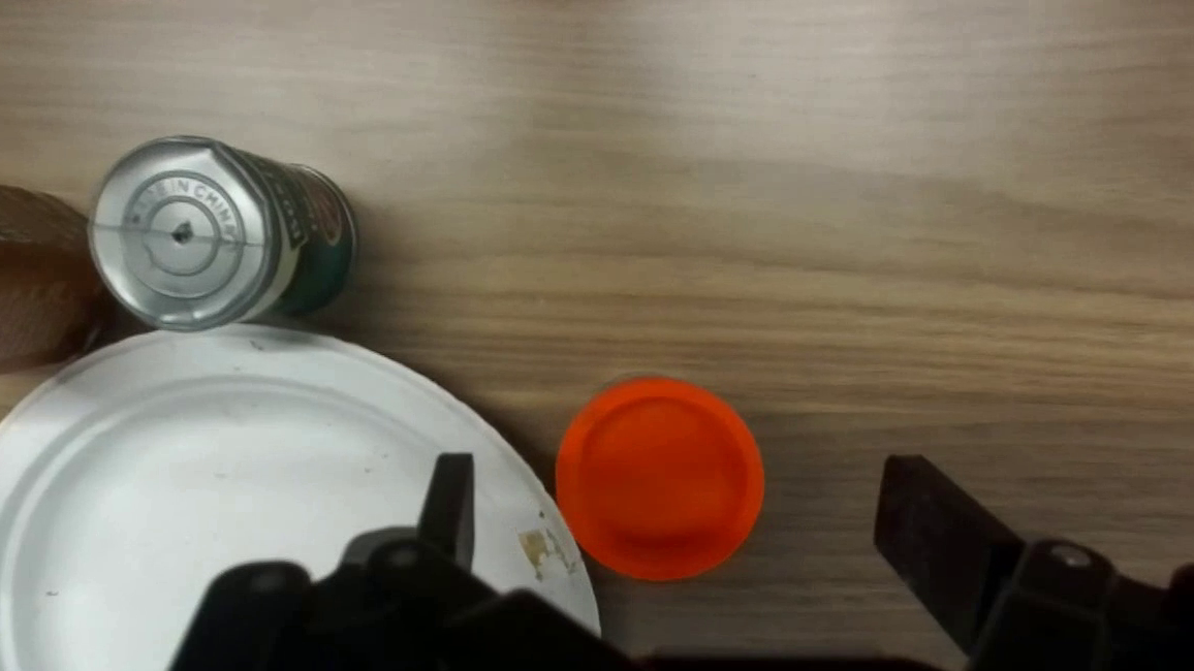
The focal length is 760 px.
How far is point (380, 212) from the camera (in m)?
0.235
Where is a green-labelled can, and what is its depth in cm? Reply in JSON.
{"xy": [223, 230], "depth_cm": 17.5}
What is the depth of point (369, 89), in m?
0.229
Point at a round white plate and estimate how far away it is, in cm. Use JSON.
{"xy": [231, 445], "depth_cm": 24.9}
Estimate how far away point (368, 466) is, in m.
0.246
